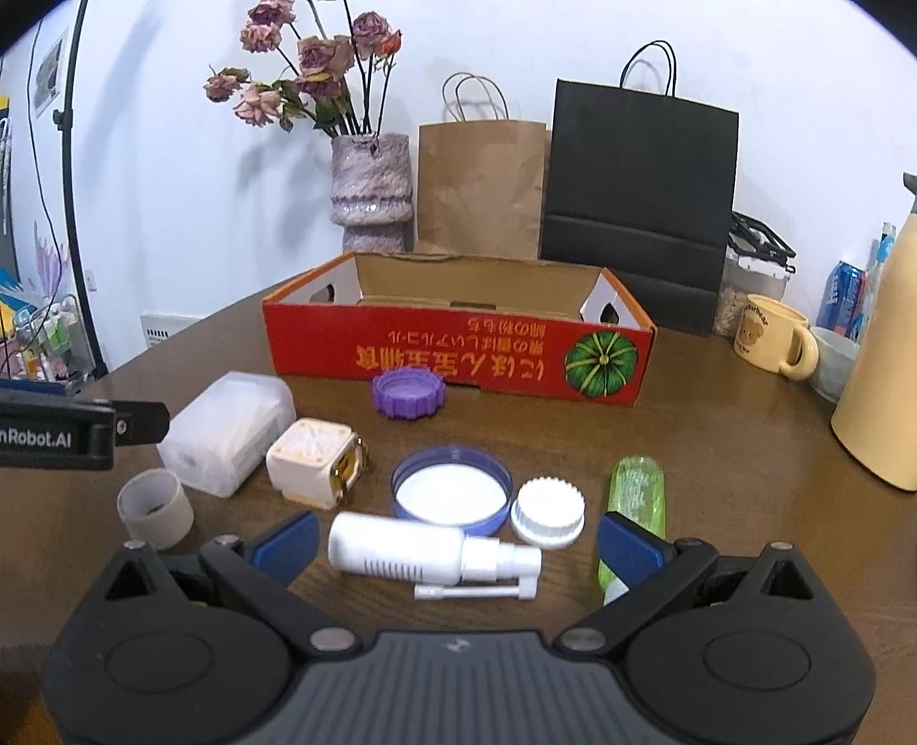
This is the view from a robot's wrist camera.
If the robot finishes with the yellow mug and moves on to the purple ridged cap at (406,391), is its sideways motion in the image to the left or right? left
After rotating the image 180 degrees, does the yellow mug appear to the left of the purple ridged cap at (406,391)? yes
